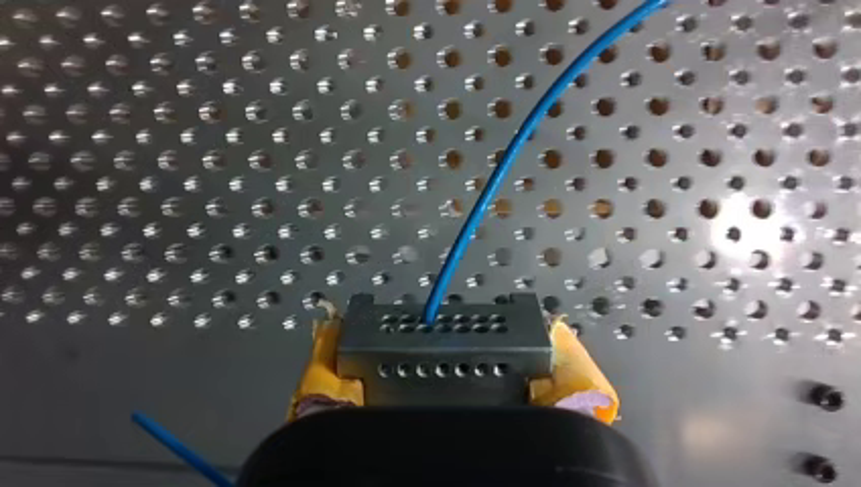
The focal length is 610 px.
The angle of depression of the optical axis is 81 degrees.
